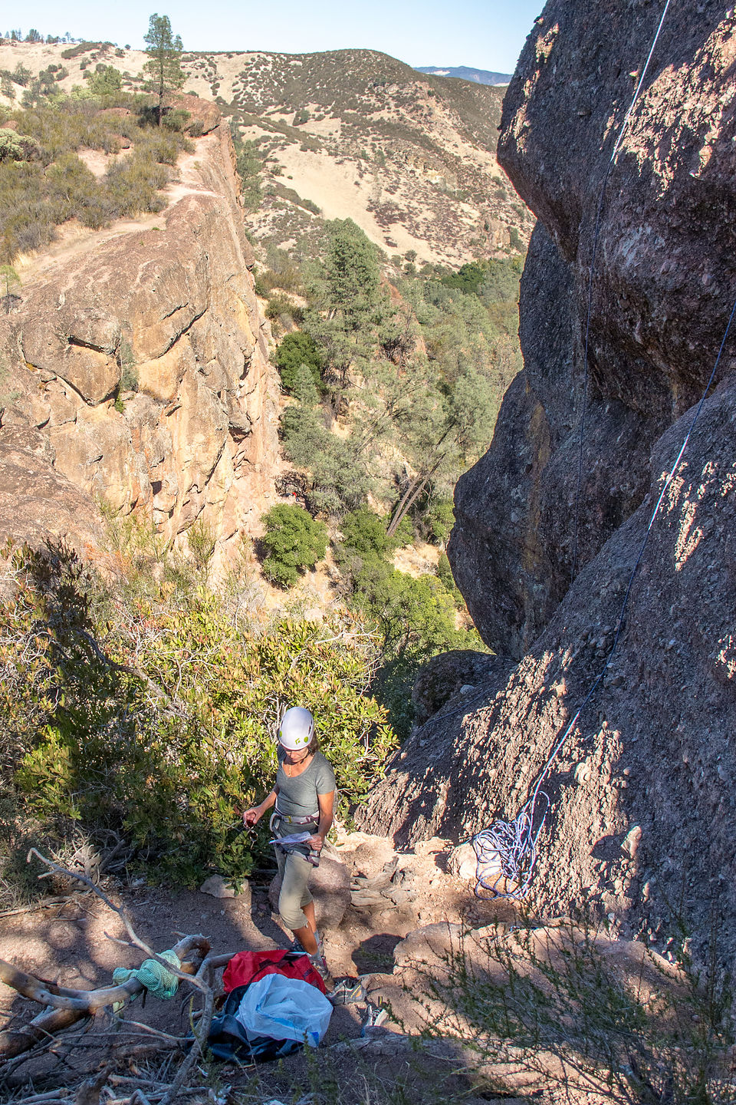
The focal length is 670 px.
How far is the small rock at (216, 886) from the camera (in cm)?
447.7
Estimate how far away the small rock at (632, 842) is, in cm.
351.2
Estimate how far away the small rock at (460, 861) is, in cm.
425.0
